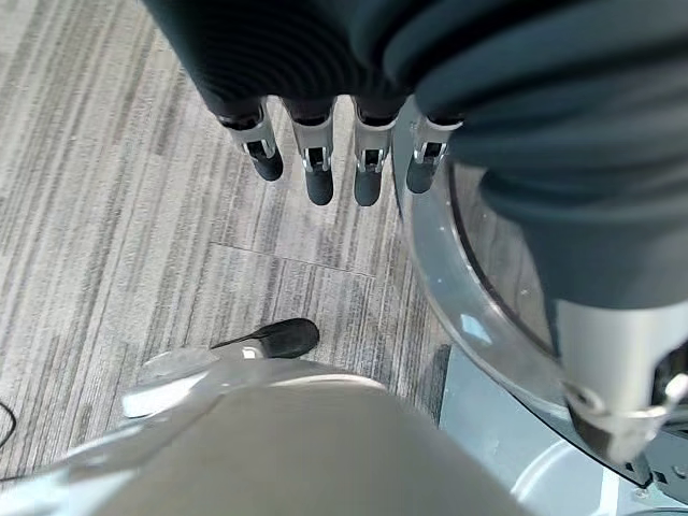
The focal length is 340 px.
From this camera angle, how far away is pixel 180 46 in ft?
0.23

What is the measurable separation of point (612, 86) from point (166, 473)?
0.699 feet

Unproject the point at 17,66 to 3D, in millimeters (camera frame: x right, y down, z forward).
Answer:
(-524, -332, 516)

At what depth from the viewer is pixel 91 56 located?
54.2 cm

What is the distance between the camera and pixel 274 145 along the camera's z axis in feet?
0.47

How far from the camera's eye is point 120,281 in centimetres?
53.5

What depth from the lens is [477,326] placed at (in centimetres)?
25.8

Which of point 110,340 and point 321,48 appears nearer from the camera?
point 321,48

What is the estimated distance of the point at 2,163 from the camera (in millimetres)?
511

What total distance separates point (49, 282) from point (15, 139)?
22.5cm

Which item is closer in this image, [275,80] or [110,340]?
[275,80]

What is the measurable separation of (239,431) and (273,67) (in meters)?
0.19

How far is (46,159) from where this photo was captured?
1.696ft

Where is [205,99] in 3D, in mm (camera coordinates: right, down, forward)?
(-41, -50, 94)

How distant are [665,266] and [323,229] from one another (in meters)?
0.56

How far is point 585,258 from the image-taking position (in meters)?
0.06

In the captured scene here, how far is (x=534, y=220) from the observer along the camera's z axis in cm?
6.7

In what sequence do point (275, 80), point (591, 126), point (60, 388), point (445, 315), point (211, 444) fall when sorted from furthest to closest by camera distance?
point (60, 388) → point (445, 315) → point (211, 444) → point (275, 80) → point (591, 126)

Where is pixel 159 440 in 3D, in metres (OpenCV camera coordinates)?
(-0.110, 0.093, 0.194)

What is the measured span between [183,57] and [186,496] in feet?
0.56

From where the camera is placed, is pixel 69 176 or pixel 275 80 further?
pixel 69 176

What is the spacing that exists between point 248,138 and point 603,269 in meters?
0.12

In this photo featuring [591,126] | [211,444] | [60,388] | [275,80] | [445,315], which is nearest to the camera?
[591,126]
